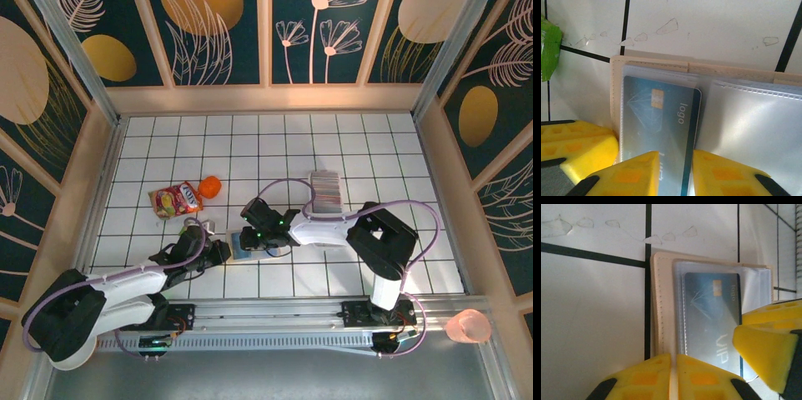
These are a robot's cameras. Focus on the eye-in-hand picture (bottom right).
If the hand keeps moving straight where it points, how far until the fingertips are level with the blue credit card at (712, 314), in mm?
25 millimeters.

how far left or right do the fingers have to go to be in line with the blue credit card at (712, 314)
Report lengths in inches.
1.1 inches to the right.

